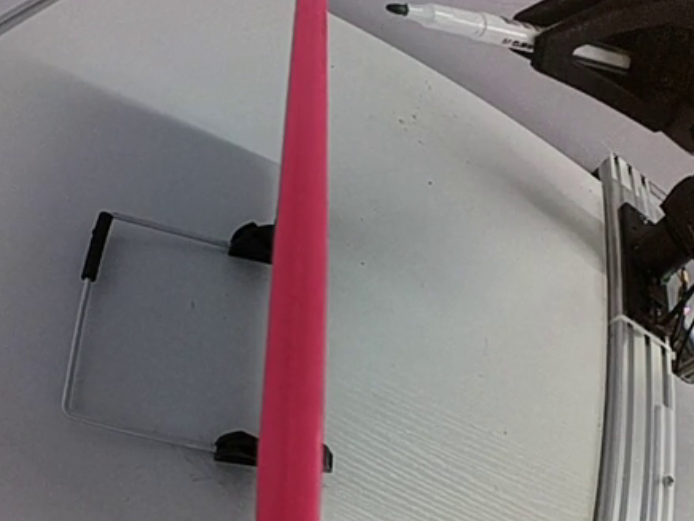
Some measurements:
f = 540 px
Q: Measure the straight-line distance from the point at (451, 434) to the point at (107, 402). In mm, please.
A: Roughly 247 millimeters in a straight line.
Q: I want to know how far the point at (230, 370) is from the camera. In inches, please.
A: 14 inches, roughly.
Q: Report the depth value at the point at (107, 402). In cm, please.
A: It's 30 centimeters away.
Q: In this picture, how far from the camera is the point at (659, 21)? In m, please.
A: 0.17 meters or so.
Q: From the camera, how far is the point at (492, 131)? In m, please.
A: Close to 0.67 meters.
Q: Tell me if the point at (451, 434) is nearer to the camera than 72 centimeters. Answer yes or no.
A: Yes
